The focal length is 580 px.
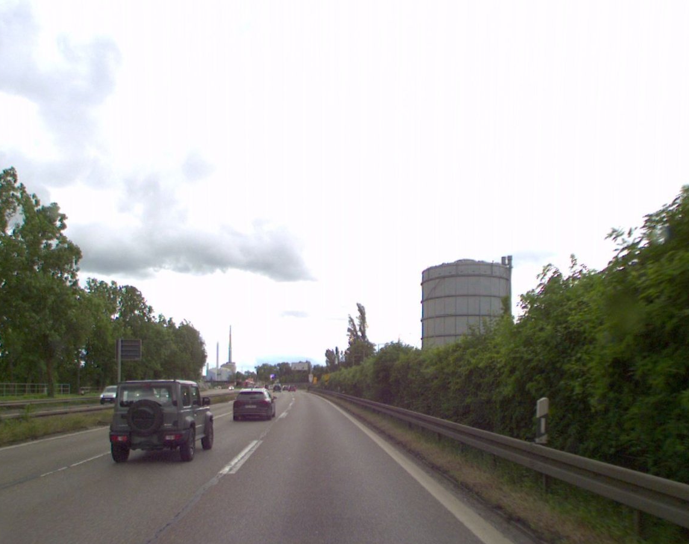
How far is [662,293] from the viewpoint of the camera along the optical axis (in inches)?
197

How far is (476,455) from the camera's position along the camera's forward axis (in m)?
10.6

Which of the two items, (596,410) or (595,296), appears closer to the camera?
(595,296)

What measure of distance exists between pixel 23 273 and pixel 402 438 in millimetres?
33399

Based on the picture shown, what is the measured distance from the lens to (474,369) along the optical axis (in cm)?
1182

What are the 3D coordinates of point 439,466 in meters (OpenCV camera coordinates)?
(1.62, 3.27, 9.64)

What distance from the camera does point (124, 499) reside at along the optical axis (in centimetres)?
748

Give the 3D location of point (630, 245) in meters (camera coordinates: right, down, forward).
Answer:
(2.78, -0.21, 6.04)

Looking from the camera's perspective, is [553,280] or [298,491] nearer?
[298,491]

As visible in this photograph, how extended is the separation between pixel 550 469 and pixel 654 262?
2545 millimetres

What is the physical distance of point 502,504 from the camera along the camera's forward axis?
642 centimetres

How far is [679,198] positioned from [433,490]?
484cm

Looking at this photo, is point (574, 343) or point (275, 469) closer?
point (574, 343)

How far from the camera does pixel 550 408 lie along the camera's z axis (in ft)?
25.6

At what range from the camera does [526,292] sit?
9.19m

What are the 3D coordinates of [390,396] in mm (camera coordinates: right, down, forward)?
(2011, 5541, 25651)

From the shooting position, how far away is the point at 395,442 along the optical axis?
14867mm

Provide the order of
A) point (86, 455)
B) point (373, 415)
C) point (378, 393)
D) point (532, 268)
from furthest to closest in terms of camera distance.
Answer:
point (378, 393) > point (373, 415) > point (86, 455) > point (532, 268)

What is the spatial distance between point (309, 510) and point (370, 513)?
0.75 m

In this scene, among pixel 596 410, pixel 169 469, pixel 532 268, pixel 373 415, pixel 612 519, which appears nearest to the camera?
pixel 612 519

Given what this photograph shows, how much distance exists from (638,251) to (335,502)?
14.6ft

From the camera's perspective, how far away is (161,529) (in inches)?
228

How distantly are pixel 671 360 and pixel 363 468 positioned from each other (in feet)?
20.8
